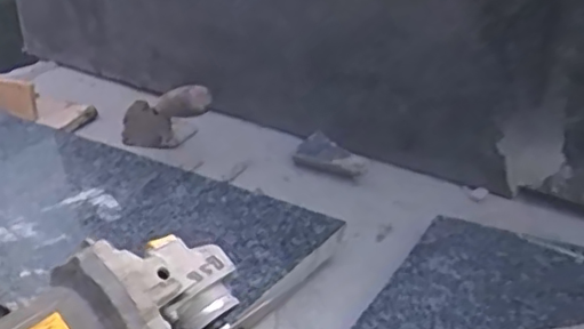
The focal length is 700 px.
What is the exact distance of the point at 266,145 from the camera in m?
0.750

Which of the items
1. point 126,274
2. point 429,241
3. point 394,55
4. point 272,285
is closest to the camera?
point 126,274

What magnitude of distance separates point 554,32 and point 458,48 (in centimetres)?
7.5

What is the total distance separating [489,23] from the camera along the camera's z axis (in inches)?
23.81

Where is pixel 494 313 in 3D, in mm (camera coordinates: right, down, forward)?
(128, 97, 469)

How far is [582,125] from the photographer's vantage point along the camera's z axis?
0.626 m

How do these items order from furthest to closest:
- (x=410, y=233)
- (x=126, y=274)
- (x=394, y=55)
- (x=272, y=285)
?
(x=394, y=55)
(x=410, y=233)
(x=272, y=285)
(x=126, y=274)

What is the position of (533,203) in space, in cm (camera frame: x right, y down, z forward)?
(20.0, 3.5, 63.2)

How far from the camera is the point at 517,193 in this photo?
63.9cm

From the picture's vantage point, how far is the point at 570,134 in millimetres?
623

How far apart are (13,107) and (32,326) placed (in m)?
0.545

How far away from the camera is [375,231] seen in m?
0.601

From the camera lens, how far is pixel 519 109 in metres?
0.623

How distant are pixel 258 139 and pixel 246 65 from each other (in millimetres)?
112

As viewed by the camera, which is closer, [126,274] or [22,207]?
[126,274]

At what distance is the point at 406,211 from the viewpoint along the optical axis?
63.7 centimetres

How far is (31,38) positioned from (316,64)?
1.754 feet

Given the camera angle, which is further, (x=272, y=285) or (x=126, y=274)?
(x=272, y=285)

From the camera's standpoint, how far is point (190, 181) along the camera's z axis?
0.614 metres

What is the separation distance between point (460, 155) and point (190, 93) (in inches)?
9.91

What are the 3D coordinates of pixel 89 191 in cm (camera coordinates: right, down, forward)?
(-18.1, 2.3, 60.7)

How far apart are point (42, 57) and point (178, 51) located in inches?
12.43
